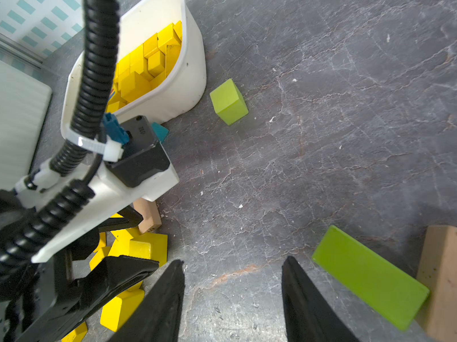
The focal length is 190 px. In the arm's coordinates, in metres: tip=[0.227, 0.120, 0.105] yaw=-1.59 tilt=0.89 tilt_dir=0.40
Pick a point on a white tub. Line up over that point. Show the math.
White tub: pixel (186, 88)
Where the gripper would land: (278, 256)
Gap right in the picture ≈ -0.087 m
Gap up in the picture ≈ 0.172 m
Picture right, in the arm's axes = (cos(yaw), sin(yaw)) = (cos(-1.59), sin(-1.59)) = (-0.019, -1.000)
Picture up, in the arm's axes = (-sin(yaw), cos(yaw)) = (1.000, -0.019)
Move = gap right · picture right + gap up · picture up = -0.087 · (-0.019, -1.000) + 0.172 · (1.000, -0.019) = (0.174, 0.084) m
Target = tip + move = (0.227, 0.120) + (0.174, 0.084) = (0.401, 0.204) m
Distance to move = √(0.174² + 0.084²) = 0.193 m
Lined up already (within 0.02 m)? 0.193 ≥ 0.02, so no
